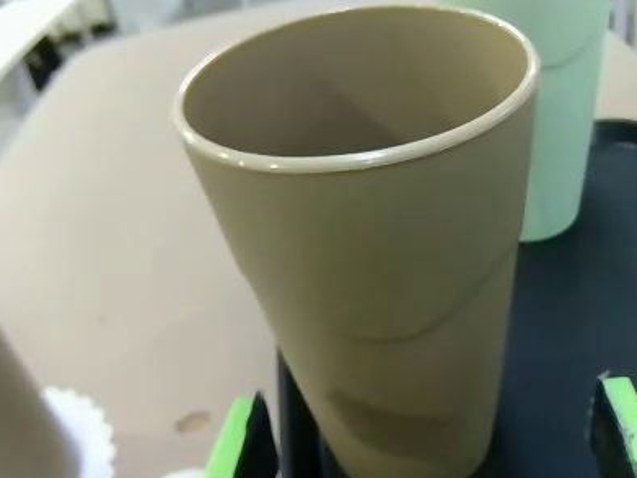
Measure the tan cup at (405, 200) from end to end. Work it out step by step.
Real span ≈ 13.0 cm
Endpoints: (320, 16), (496, 397)
Apparent span = √((496 - 320)² + (397 - 16)²) = 420 px
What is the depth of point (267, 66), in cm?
16.4
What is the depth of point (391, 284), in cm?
12.0
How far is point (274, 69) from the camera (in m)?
0.17
